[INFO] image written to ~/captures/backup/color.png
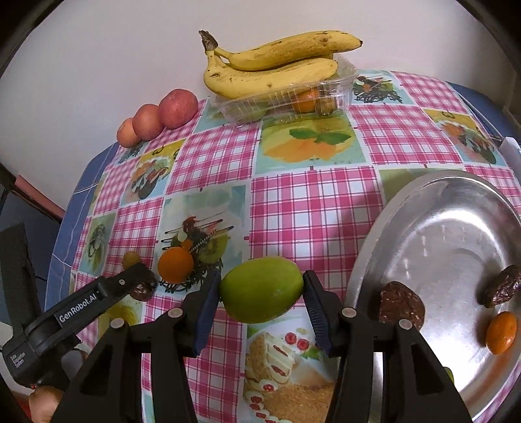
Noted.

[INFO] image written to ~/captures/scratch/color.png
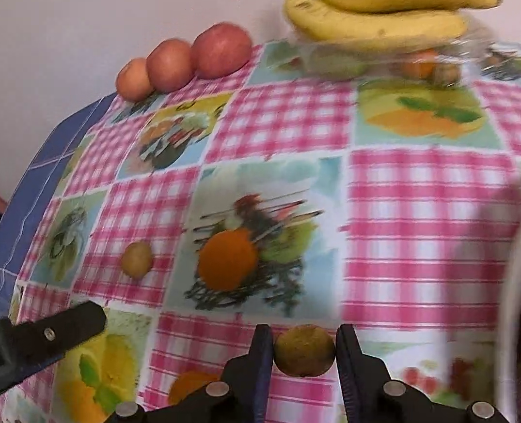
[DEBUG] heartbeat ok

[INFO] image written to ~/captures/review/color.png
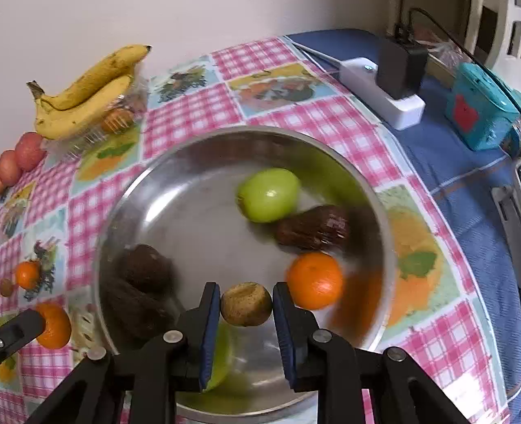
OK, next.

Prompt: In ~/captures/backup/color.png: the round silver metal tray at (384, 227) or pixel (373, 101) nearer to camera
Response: round silver metal tray at (384, 227)

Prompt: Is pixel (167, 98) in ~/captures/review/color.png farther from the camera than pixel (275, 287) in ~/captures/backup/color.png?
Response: yes

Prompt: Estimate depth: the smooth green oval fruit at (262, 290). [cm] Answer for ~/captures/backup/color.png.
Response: 10.1

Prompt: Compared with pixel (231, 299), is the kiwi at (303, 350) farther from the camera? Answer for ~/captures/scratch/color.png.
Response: no

